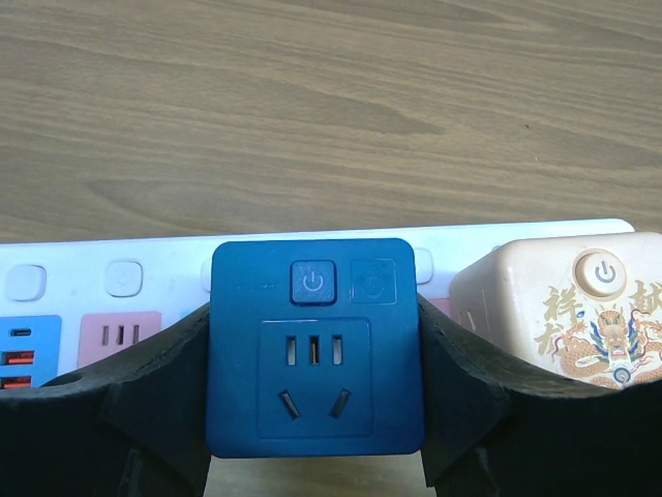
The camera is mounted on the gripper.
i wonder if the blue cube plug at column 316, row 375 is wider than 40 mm Yes
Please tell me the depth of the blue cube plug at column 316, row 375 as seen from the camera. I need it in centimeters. 10.6 cm
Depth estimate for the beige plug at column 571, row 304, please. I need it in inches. 4.4 in
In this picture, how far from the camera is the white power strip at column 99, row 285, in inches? 6.6 in
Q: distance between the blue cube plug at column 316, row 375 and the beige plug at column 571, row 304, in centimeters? 7.3 cm
